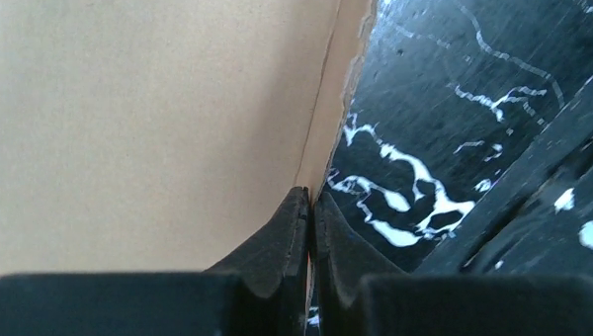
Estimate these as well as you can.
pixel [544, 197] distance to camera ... 21.0 centimetres
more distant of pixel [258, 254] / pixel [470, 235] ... Pixel [470, 235]
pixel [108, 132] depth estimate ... 17.5 centimetres
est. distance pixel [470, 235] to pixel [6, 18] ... 22.3 centimetres
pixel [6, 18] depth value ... 15.5 centimetres
